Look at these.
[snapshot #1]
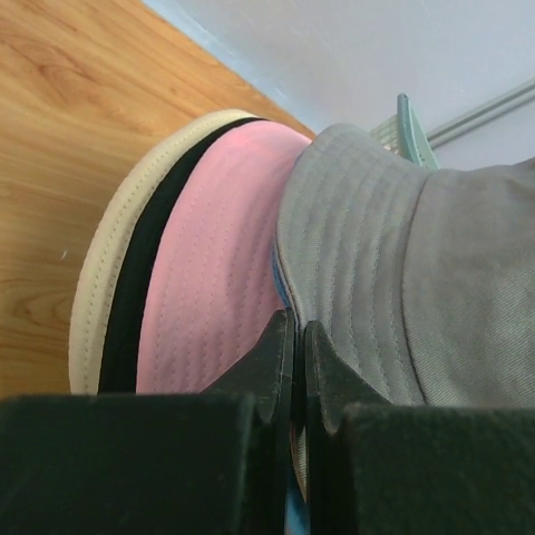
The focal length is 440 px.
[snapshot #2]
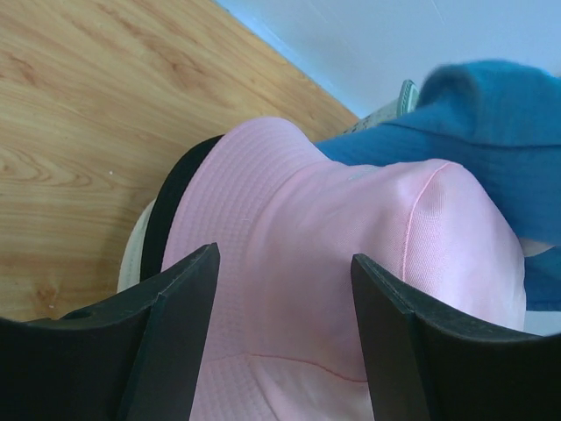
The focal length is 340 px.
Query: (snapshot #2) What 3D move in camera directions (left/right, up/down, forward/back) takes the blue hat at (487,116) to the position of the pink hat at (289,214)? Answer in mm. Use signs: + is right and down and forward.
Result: [-110, 54, 0]
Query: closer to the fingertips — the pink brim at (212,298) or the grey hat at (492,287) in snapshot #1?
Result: pink brim
